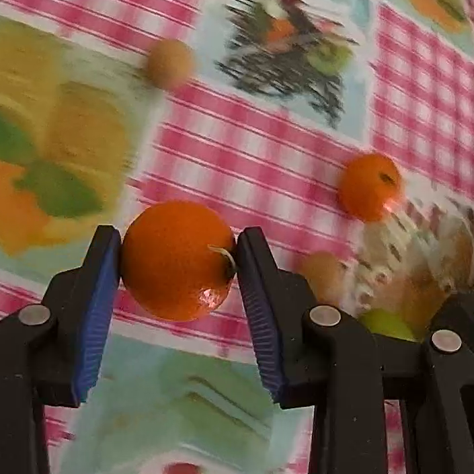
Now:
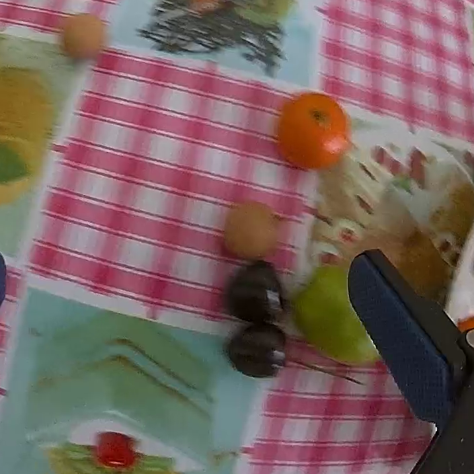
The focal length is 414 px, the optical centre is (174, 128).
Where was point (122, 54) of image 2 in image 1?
[201, 87]
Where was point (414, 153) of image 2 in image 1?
[433, 208]
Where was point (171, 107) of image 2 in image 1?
[248, 150]
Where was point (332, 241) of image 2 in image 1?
[370, 283]
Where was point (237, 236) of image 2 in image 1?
[312, 283]
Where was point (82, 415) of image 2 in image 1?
[153, 450]
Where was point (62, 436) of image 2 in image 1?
[131, 471]
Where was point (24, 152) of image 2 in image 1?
[97, 184]
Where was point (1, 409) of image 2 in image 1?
[66, 453]
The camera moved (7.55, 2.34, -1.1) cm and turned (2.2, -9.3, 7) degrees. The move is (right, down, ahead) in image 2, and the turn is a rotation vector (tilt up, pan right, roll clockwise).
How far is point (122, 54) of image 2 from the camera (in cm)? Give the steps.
Match in image 1: (201, 87)
Lens distortion: small
With the camera's turn undone = (201, 87) rotated by (-2.2, 9.3, -7) degrees = (265, 95)
Disparity in x = 265 - 122 = 143 px
Pixels from centre = 265 - 174 = 91 px
Depth = (focal length × move right - pixels from centre × move ahead) / disparity = (414 × 7.55 - 91 × (-1.1)) / 143 = (3125.7 - (-100.1)) / 143 = 3225.8 / 143 = 22.6 cm
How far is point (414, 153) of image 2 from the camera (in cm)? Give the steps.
Match in image 1: (433, 208)
Lens distortion: too large to triangulate
Estimated depth ≈ 21.4 cm
